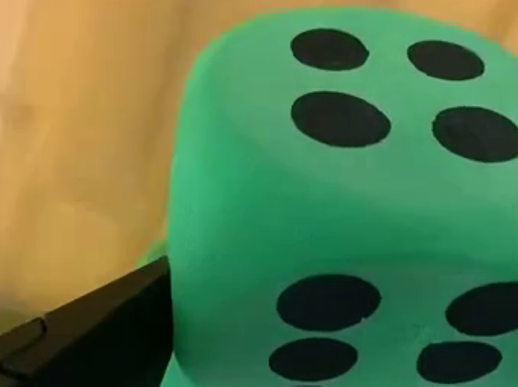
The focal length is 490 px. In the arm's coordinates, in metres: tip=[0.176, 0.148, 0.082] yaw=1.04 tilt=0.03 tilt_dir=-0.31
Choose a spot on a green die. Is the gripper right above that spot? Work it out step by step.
Green die: pixel (380, 214)
Spot straight below the gripper: (367, 273)
Offset right in the image: about 0.000 m
Offset up in the image: about 0.026 m
Image right, in the arm's axes = (cos(yaw), sin(yaw)) = (cos(1.04), sin(1.04)) = (0.506, 0.862)
Image up, in the arm's axes = (-sin(yaw), cos(yaw)) = (-0.862, 0.506)
Move = offset right * image right + offset up * image up = 0.000 * (0.506, 0.862) + 0.026 * (-0.862, 0.506) = (-0.022, 0.013) m
New position = tip + move = (0.176, 0.148) + (-0.022, 0.013) = (0.154, 0.161) m
Distance to move = sqrt((-0.022)^2 + 0.013^2) = 0.026 m
Lined up (within 0.02 m)? 0.026 >= 0.02, so no
